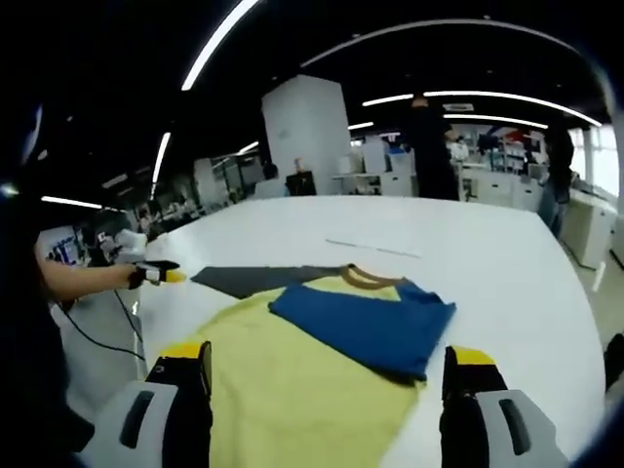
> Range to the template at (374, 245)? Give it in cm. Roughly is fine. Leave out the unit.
54
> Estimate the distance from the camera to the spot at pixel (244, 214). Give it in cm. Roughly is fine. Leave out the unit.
127
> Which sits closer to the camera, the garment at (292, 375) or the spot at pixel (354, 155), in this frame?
garment at (292, 375)
